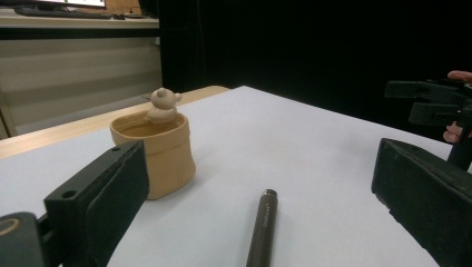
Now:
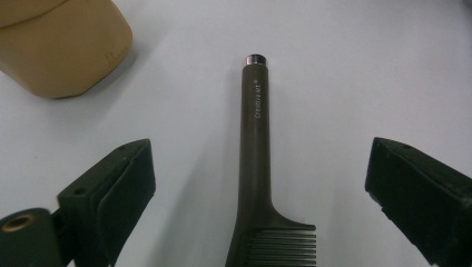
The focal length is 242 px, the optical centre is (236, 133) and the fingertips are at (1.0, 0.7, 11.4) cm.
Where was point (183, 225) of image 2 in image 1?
out of view
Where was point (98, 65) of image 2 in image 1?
[172, 183]
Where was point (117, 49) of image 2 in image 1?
[185, 176]
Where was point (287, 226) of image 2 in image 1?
out of view
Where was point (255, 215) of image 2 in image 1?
out of view
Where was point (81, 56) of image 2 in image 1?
[167, 175]
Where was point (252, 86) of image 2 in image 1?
[264, 207]
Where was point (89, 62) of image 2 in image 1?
[169, 180]
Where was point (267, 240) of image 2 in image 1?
out of view
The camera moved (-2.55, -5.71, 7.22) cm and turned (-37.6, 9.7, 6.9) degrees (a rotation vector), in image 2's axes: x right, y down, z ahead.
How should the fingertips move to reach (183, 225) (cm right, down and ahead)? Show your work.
Same point in image 1: out of view, so can't triangulate
Estimated depth ≈ 13.5 cm
Right of the camera = (x − centre x) × depth ÷ focal length = (183 − 236) × 13.5 ÷ 242 = -3.0 cm
Down from the camera = (y − centre y) × depth ÷ focal length = (225 − 133) × 13.5 ÷ 242 = 5.1 cm
Offset = (right, down, depth) − fingertips = (-3.0, 5.1, 13.5) − (1.0, 0.7, 11.4) = (-4.0, 4.4, 2.1) cm
Would closing now pinch that exact spot? no
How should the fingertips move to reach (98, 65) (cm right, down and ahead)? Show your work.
Same point in image 1: (172, 183)
Lens distortion: small
Without the rotation = (172, 183) rotated by (37.6, -9.7, -6.9) degrees = (114, 25)
Parallax in y = 25 − 65 = -40 px
Pixels from centre = 25 − 133 = -108 px
Depth = (focal length × move down − pixels from centre × move ahead) ÷ parallax = (242 × (-5.71) − (-108) × 7.22) ÷ (-40) = (-1381.82 − (-779.76)) ÷ (-40) = -602.06 ÷ (-40) = 15.1 cm
Right of the camera = (x − centre x) × depth ÷ focal length = (98 − 236) × 15.1 ÷ 242 = -8.6 cm
Down from the camera = (y − centre y) × depth ÷ focal length = (65 − 133) × 15.1 ÷ 242 = -4.2 cm
Offset = (right, down, depth) − fingertips = (-8.6, -4.2, 15.1) − (1.0, 0.7, 11.4) = (-9.6, -4.9, 3.7) cm
Would closing now pinch that exact spot? no
